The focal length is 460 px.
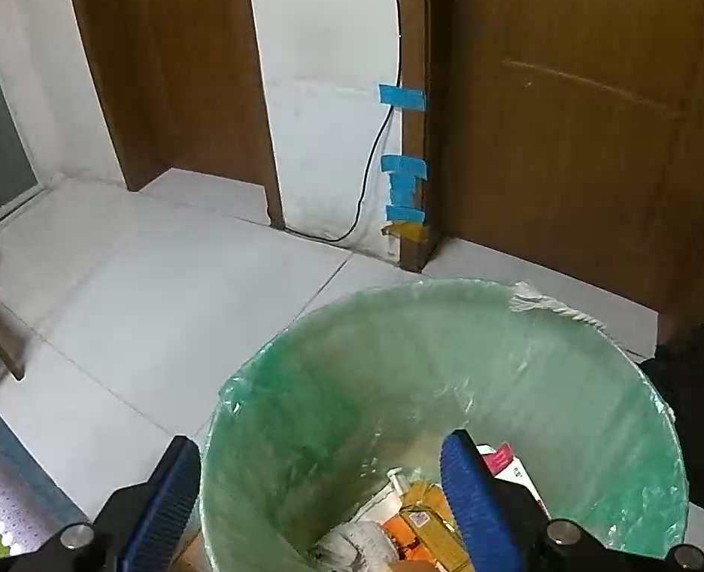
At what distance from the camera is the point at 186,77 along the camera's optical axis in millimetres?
1646

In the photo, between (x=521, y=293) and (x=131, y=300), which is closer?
(x=521, y=293)

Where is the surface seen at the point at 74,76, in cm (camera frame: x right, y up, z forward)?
(-120.4, 97.3, 163.0)

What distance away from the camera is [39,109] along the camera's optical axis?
1.857 meters

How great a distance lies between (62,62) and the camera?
1.605 meters

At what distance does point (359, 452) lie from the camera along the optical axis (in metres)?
0.332

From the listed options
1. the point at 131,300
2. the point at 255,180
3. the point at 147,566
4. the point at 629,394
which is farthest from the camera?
the point at 255,180

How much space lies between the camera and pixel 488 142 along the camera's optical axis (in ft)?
4.097

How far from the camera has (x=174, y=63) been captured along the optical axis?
5.324 ft

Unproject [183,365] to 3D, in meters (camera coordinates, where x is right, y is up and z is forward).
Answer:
(-0.455, -0.209, 1.173)

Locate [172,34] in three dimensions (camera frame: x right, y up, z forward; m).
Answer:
(-0.680, 1.010, 1.530)

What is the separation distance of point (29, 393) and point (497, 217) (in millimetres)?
1529

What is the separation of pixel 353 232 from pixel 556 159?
0.656 meters

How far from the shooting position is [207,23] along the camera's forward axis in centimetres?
143.1

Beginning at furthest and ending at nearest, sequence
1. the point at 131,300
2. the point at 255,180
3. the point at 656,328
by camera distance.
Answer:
1. the point at 255,180
2. the point at 131,300
3. the point at 656,328

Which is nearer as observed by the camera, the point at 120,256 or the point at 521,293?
the point at 521,293

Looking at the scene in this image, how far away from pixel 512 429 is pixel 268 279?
1183 mm

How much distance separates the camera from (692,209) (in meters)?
1.000

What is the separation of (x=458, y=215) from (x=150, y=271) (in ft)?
3.436

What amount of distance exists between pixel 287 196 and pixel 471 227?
61.0 cm

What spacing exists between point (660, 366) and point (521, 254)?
0.592 m

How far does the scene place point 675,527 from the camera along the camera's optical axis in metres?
0.156

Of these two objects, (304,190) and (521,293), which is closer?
(521,293)
